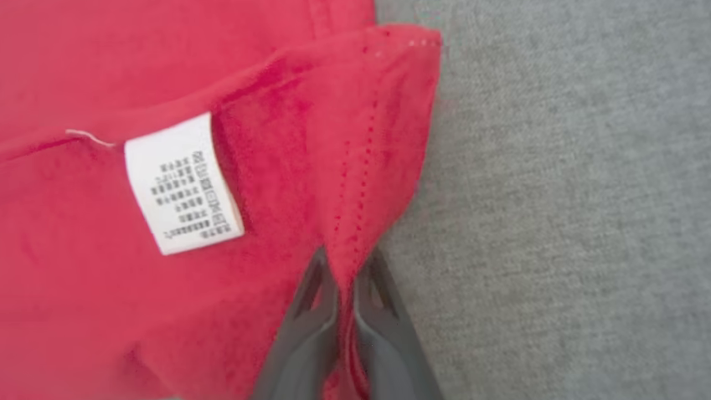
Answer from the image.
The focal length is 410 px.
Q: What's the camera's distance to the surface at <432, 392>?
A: approx. 6.2 centimeters
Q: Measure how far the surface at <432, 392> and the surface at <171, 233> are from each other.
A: approx. 7.8 centimeters
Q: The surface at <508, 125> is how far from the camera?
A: approx. 10.4 centimeters
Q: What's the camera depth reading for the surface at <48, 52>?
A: approx. 13.9 centimeters
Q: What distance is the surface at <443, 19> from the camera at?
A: approx. 11.4 centimeters
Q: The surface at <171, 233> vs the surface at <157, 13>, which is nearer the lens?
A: the surface at <171, 233>
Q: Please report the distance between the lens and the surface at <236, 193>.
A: approx. 11.1 centimeters
